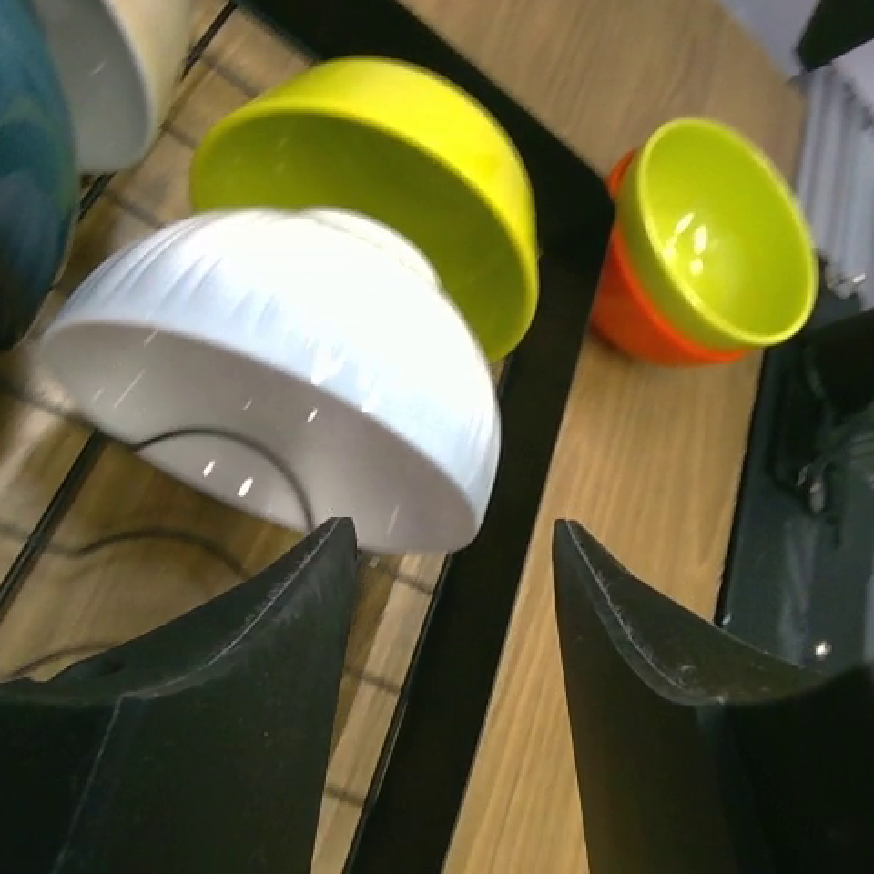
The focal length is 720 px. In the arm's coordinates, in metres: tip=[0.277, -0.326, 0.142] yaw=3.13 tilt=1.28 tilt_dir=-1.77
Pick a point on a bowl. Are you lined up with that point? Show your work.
Bowl: at (403, 137)
Going straight down, the gripper lands at: (276, 602)
Offset right in the picture ≈ -0.015 m, ignoring height (the point only appears right of the landing spot because of the viewpoint)
Offset up in the picture ≈ 0.100 m
Picture right, in the arm's axes = (cos(yaw), sin(yaw)) = (cos(3.13), sin(3.13)) = (-1.000, 0.012)
Picture up, in the arm's axes = (-sin(yaw), cos(yaw)) = (-0.012, -1.000)
Move = offset right · picture right + offset up · picture up = -0.015 · (-1.000, 0.012) + 0.100 · (-0.012, -1.000) = (0.014, -0.100) m
New position = tip + move = (0.277, -0.326) + (0.014, -0.100) = (0.291, -0.426) m
Distance to move = √(0.014² + (-0.100)²) = 0.101 m
Lined up (within 0.02 m)? 0.101 ≥ 0.02, so no
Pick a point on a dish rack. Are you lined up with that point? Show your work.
Dish rack: at (48, 547)
Going straight down, the gripper lands at: (276, 602)
Offset right in the picture ≈ -0.072 m
Offset up in the picture ≈ 0.010 m
Picture right, in the arm's axes = (cos(yaw), sin(yaw)) = (cos(3.13), sin(3.13)) = (-1.000, 0.012)
Picture up, in the arm's axes = (-sin(yaw), cos(yaw)) = (-0.012, -1.000)
Move = offset right · picture right + offset up · picture up = -0.072 · (-1.000, 0.012) + 0.010 · (-0.012, -1.000) = (0.072, -0.011) m
New position = tip + move = (0.277, -0.326) + (0.072, -0.011) = (0.349, -0.337) m
Distance to move = √(0.072² + (-0.011)²) = 0.073 m
Lined up (within 0.02 m)? 0.073 ≥ 0.02, so no
